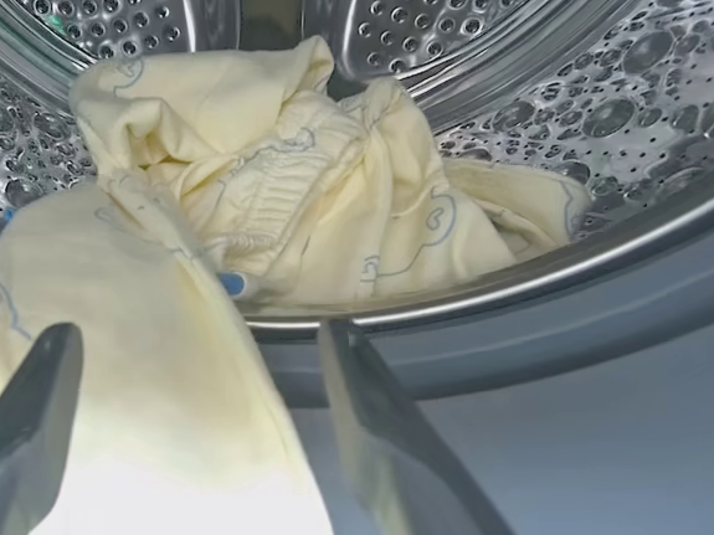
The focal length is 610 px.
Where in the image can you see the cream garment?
[129,514]

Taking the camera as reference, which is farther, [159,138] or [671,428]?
[159,138]

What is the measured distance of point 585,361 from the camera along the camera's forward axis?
172 millimetres

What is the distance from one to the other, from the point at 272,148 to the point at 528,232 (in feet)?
0.372

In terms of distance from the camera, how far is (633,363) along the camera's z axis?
16.5cm

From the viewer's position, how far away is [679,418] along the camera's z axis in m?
0.150

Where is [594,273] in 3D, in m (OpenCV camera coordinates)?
(0.062, 0.001, 0.187)

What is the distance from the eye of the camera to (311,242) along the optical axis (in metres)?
0.273

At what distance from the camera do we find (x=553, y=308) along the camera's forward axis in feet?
0.607

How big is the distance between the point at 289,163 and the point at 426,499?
221 mm

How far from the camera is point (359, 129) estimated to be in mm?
290

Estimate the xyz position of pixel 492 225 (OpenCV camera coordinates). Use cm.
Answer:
(5.3, -1.7, 26.9)

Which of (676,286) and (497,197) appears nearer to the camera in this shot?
(676,286)

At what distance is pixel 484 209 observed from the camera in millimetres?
277

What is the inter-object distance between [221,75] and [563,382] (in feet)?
0.669

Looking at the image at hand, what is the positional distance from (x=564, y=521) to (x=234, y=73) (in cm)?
23.0

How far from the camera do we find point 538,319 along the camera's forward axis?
185 millimetres
